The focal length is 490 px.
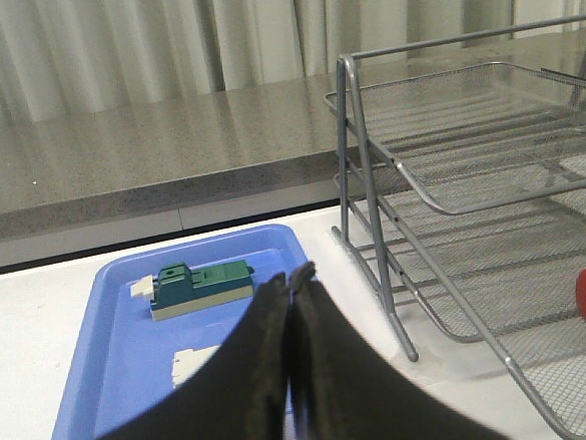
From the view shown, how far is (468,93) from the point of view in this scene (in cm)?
68.9

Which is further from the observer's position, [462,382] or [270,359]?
[462,382]

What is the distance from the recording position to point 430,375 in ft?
1.496

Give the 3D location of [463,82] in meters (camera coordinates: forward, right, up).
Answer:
(0.694, 0.241, 0.194)

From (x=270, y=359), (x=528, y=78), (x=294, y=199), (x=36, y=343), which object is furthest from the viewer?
(x=294, y=199)

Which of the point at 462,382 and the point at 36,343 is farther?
the point at 36,343

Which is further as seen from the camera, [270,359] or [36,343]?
[36,343]

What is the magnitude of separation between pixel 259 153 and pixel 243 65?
1.869ft

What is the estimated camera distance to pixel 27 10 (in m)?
1.113

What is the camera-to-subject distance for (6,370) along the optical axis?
54.0 cm

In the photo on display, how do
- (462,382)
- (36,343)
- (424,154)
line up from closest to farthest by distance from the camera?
(462,382) → (424,154) → (36,343)

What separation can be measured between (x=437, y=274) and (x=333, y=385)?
1.023 ft

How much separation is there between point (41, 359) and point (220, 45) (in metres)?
0.888

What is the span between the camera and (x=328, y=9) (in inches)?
47.62

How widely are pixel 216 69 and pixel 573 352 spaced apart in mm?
1054

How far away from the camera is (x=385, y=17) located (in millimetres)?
1268

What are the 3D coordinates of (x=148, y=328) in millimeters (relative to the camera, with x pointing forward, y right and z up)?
(567, -165, -123)

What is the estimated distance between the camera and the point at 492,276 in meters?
0.547

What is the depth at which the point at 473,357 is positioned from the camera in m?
0.466

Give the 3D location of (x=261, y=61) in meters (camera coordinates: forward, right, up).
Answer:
(1.241, -0.079, 0.404)

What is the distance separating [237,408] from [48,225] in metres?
0.735

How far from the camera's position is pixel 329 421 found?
66 mm

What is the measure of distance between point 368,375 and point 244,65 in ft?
4.146
